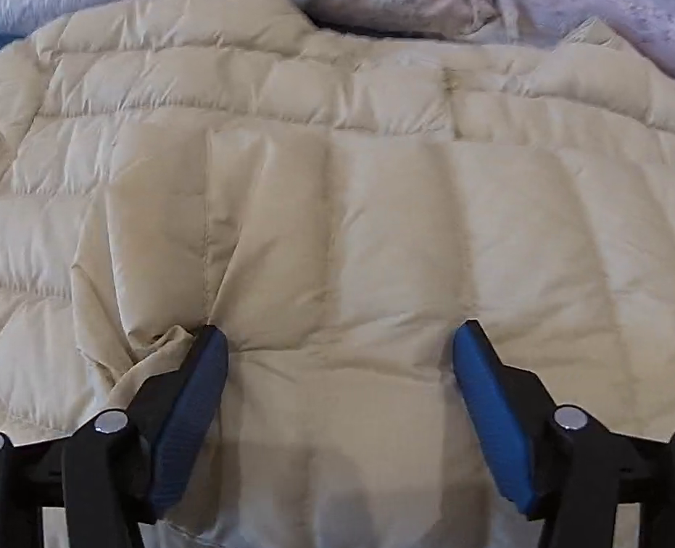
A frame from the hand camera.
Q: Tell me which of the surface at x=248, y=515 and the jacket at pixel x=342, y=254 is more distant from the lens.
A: The jacket at pixel x=342, y=254.
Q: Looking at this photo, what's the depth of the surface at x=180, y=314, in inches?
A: 4.7 inches.
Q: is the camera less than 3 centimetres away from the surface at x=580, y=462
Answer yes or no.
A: No.
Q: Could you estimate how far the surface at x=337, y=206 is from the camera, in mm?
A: 153 millimetres.
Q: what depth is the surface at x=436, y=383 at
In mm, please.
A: 125 millimetres.
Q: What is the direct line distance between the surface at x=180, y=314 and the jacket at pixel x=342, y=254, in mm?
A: 54 millimetres.
